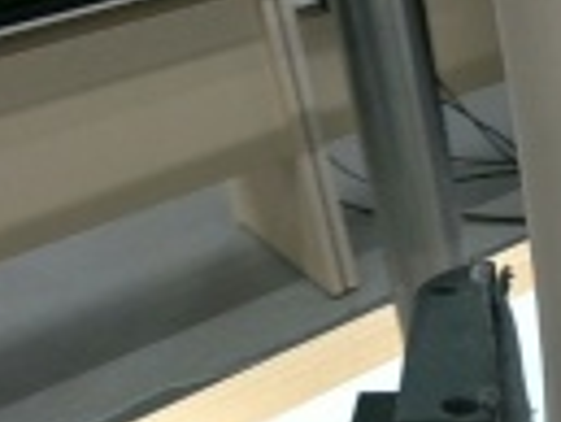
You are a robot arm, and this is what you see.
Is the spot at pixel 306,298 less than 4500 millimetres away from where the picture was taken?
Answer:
yes
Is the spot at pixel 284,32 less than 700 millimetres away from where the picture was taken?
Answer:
no
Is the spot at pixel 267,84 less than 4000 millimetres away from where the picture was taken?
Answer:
yes
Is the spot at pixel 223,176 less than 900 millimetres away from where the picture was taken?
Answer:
no
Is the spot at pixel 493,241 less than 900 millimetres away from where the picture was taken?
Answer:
no
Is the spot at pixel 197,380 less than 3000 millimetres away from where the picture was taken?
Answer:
yes
